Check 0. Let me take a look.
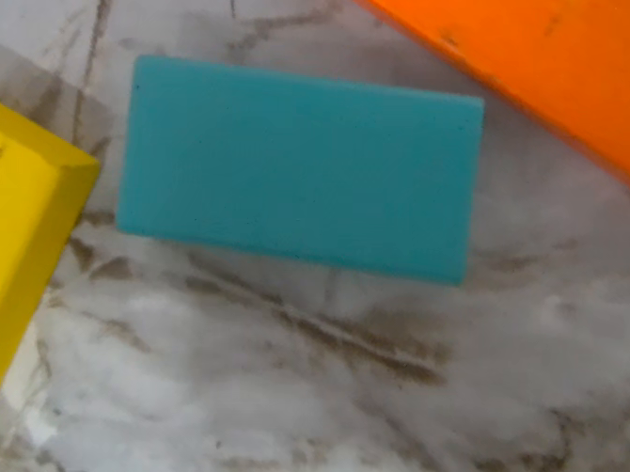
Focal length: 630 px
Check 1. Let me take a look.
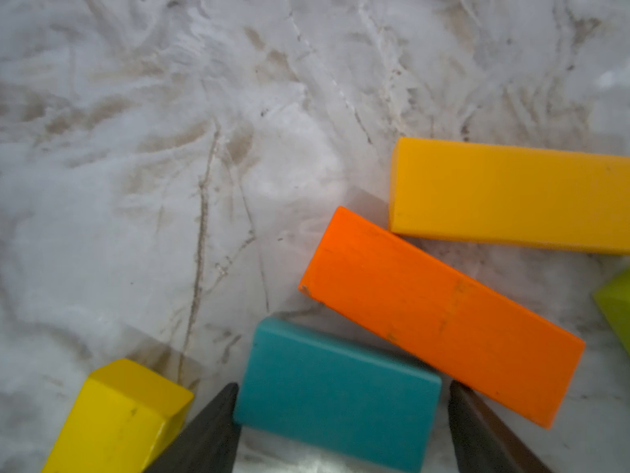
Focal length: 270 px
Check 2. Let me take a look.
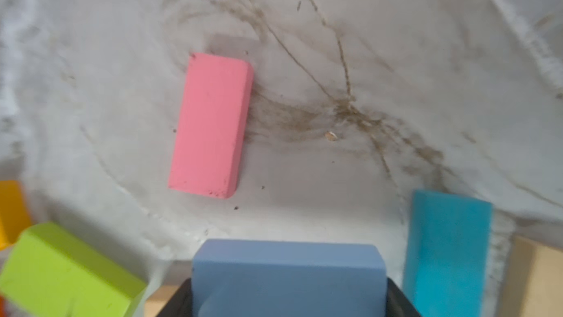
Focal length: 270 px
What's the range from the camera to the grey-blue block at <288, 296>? 8.2cm.
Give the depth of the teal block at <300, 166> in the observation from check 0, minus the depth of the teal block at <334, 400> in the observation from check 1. 2.2cm.
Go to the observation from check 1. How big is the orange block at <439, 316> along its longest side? 8.8cm.
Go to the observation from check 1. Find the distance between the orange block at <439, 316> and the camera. 8.6cm.
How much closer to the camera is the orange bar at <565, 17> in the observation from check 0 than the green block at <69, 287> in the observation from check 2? 2.4cm.
